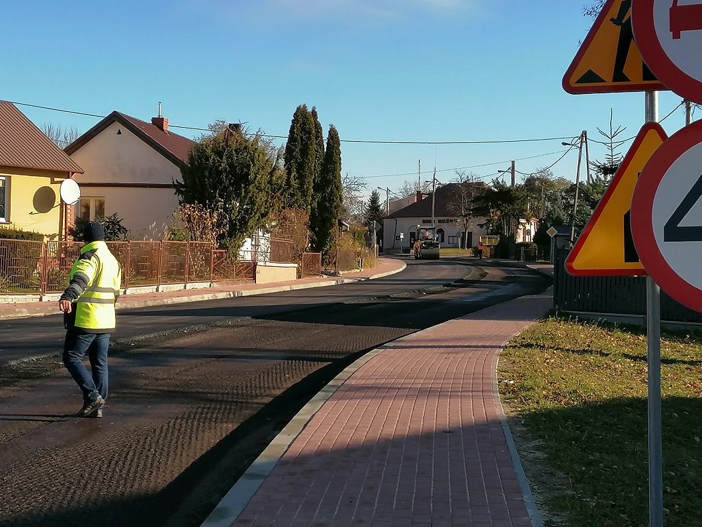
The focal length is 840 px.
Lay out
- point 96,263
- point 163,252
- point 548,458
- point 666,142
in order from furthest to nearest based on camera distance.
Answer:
point 163,252
point 96,263
point 548,458
point 666,142

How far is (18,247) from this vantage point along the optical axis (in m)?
19.8

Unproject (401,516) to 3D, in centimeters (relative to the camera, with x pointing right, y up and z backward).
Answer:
(28, -142, -474)

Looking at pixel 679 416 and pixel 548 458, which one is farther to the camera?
pixel 679 416

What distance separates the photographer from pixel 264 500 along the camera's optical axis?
5063 millimetres

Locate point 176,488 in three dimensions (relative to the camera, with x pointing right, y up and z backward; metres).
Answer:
(-1.17, -1.51, -5.60)

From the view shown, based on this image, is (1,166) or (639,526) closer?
(639,526)

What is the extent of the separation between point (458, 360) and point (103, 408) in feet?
16.0

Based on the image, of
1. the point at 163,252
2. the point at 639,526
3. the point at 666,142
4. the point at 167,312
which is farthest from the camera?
the point at 163,252

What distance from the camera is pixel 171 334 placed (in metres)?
13.8

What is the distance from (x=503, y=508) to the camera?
4.85m

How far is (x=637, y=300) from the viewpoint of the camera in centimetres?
1624

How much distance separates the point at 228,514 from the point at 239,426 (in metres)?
2.62

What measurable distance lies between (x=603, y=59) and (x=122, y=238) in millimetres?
29833

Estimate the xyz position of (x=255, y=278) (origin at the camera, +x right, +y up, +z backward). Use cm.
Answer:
(-374, -58, -3267)

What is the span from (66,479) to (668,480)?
406 centimetres

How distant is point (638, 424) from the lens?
23.6ft

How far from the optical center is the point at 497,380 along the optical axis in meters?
9.34

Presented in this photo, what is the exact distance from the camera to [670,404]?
8264mm

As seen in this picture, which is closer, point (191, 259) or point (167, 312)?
point (167, 312)

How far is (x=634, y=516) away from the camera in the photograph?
4.82 metres

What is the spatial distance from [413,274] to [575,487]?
3828cm

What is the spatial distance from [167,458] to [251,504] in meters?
1.55
